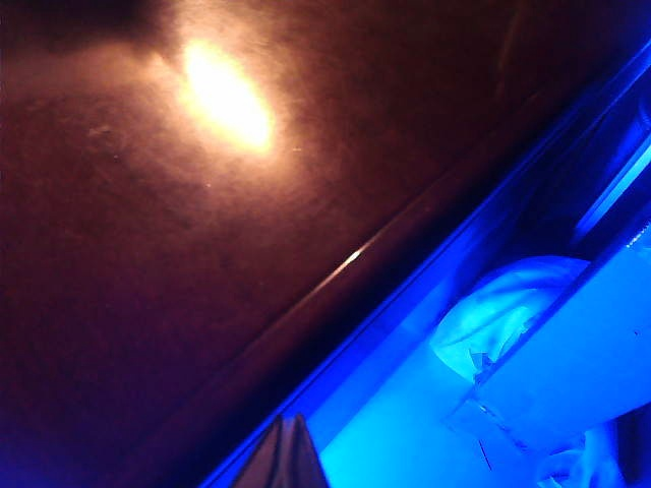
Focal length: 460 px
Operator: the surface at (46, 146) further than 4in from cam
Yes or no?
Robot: Yes
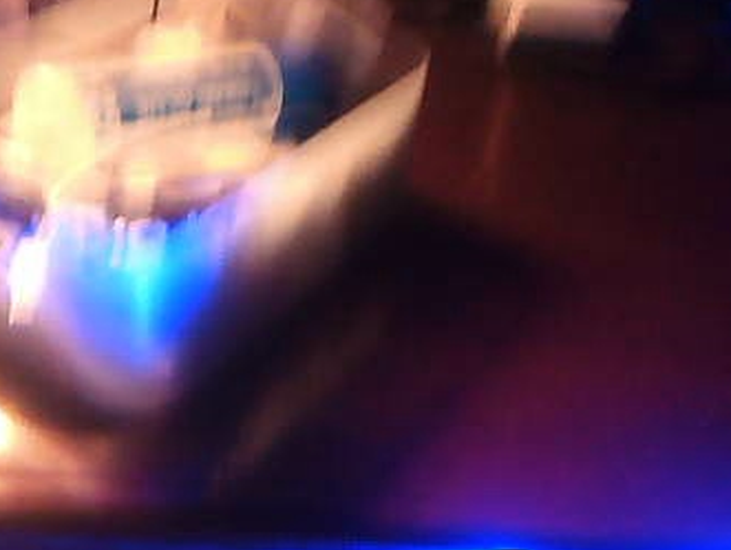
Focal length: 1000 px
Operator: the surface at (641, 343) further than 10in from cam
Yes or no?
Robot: Yes
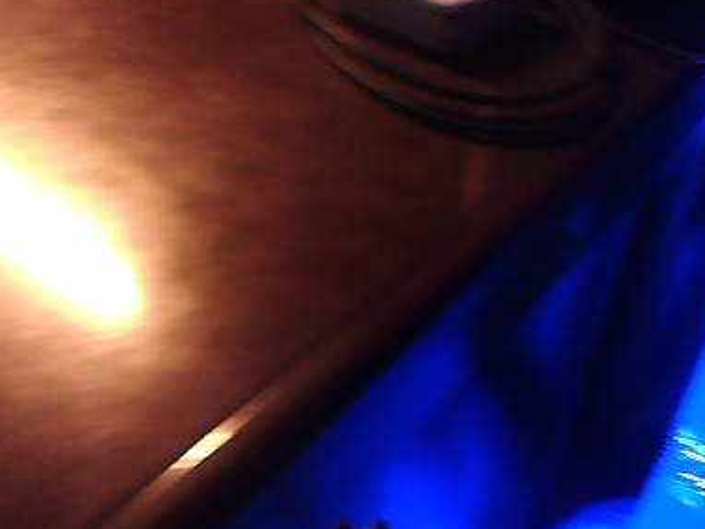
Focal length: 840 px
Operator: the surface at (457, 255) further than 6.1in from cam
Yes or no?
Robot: Yes
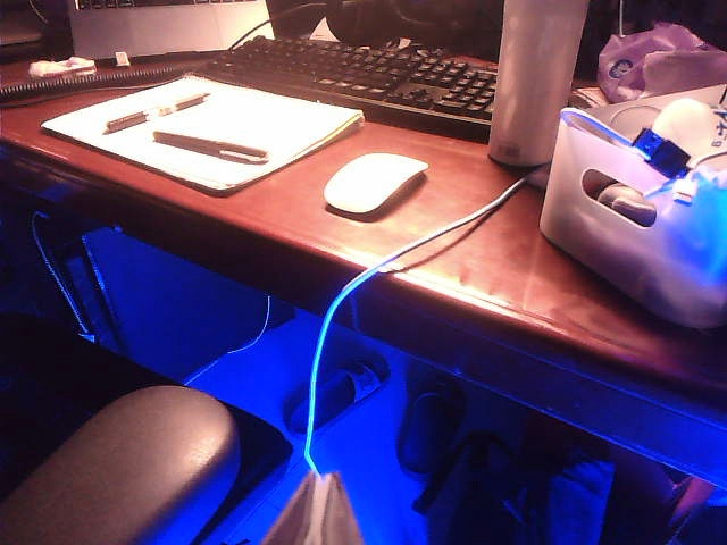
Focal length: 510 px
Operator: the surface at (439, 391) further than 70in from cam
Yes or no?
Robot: No
